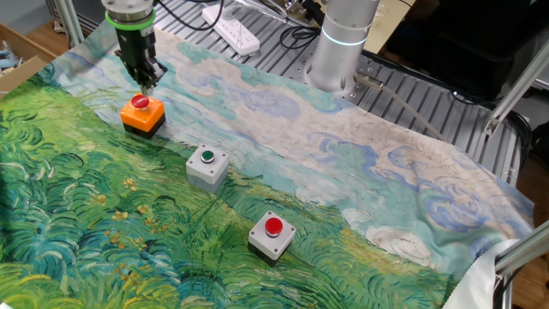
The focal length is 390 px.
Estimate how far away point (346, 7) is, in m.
0.943
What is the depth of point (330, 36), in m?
1.024
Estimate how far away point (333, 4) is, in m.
0.970
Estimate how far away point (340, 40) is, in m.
1.016
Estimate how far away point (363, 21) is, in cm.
96.8
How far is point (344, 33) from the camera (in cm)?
99.5
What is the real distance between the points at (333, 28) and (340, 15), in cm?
4.5
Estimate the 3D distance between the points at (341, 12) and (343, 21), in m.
0.022
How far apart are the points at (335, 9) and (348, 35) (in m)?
0.073
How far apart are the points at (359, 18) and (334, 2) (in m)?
0.076
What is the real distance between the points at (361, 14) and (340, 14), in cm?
5.0
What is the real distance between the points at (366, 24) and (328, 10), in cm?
10.5
